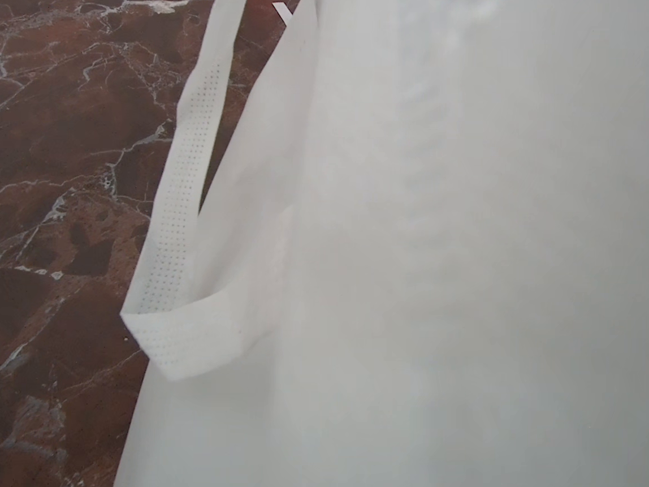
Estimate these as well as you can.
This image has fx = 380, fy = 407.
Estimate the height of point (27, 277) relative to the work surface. 0.0 cm
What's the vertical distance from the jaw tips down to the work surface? 16.8 cm
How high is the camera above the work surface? 27.2 cm
